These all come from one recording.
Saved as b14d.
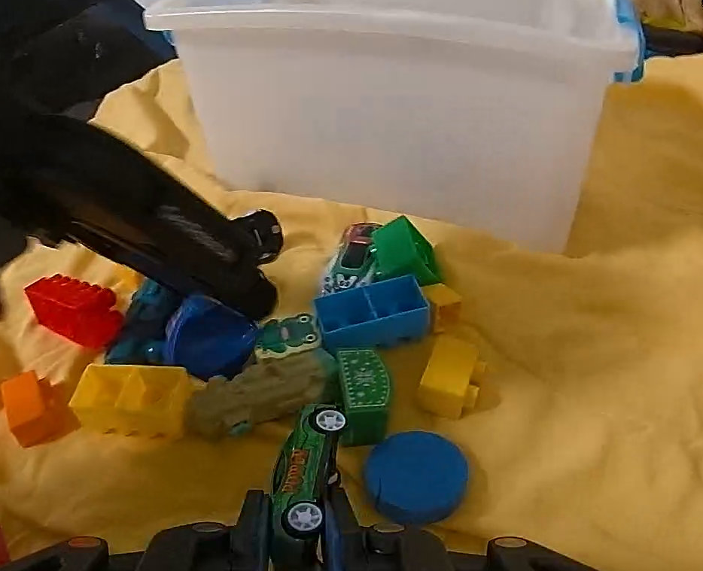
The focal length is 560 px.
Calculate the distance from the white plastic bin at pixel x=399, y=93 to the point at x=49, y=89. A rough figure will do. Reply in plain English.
They're about 948 mm apart.
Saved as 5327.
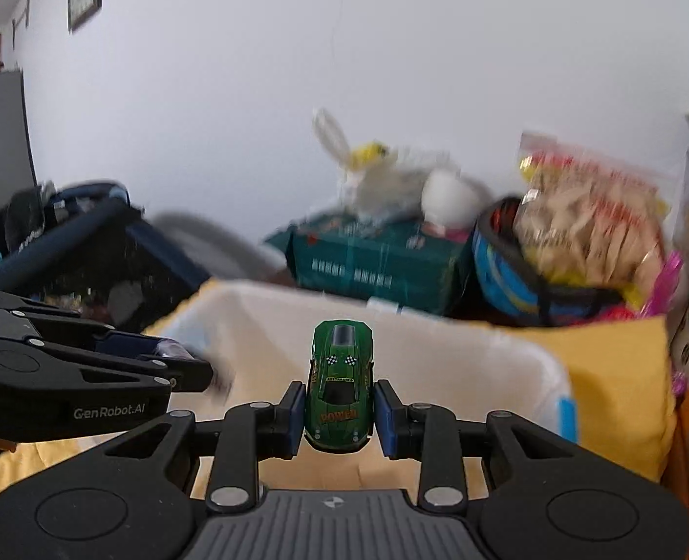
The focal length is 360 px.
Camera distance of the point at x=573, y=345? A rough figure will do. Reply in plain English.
Roughly 303 mm from the viewpoint.
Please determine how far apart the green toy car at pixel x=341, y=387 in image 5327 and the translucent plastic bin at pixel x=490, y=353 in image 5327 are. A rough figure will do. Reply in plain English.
Around 132 mm.
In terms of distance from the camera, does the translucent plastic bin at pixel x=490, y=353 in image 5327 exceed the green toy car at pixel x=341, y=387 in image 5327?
yes
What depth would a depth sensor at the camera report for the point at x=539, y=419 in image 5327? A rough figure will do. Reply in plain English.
183 mm, roughly.
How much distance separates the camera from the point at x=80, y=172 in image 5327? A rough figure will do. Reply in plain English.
I'd say 1182 mm.
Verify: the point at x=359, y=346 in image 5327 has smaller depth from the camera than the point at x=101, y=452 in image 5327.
no
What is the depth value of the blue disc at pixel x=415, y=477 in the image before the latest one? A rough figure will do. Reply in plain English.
187 mm, roughly.
